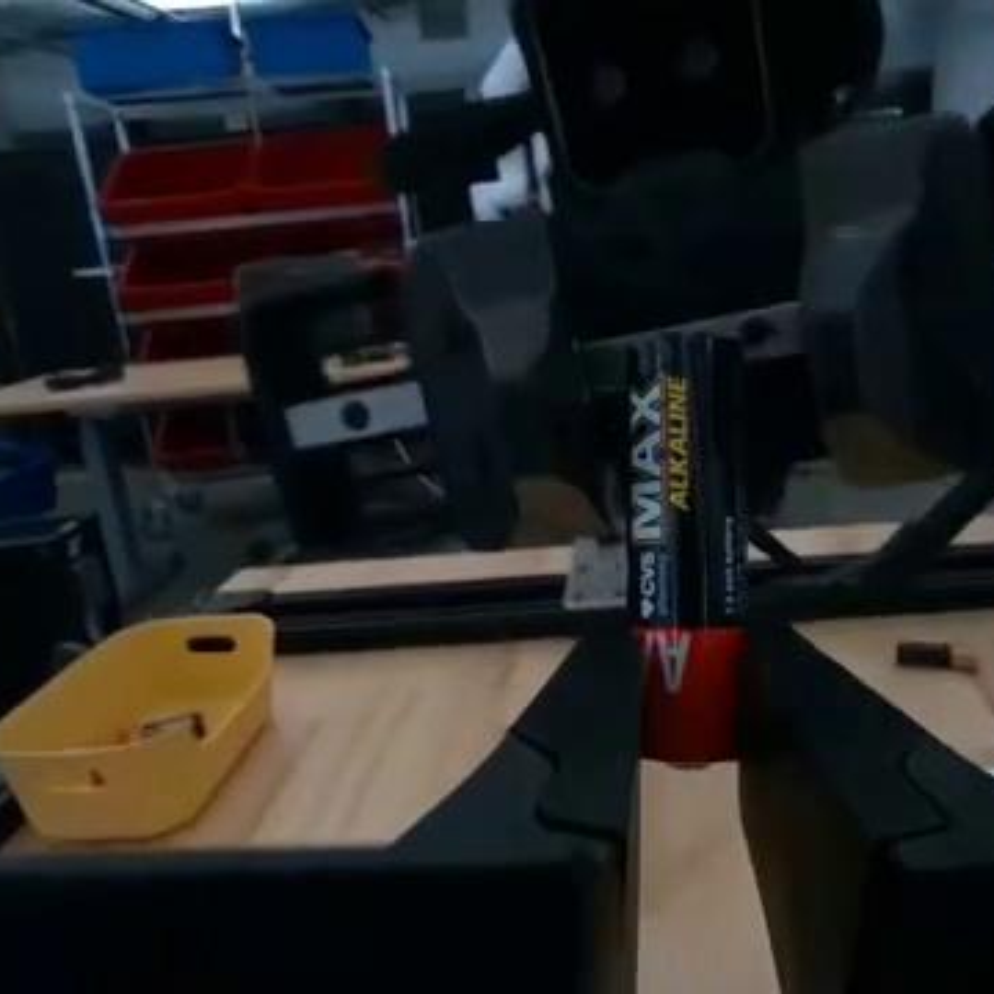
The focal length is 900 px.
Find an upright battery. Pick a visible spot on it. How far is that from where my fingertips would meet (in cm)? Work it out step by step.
Where the fingertips would meet: at (682, 661), depth ≈ 11.0 cm
Upright battery: at (683, 556), depth ≈ 10.1 cm
Ahead = object depth − fingertip depth = 10.1 − 11.0 = -0.9 cm
Right of the fingertips ≈ -0.1 cm
Down from the fingertips ≈ -1.3 cm
Straight-line distance = √(ahead² + right² + down²) = √((-0.9)² + (-0.1)² + (-1.3)²) = 1.6 cm
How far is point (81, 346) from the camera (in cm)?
381.4
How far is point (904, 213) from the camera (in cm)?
13.7
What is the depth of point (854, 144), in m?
0.14
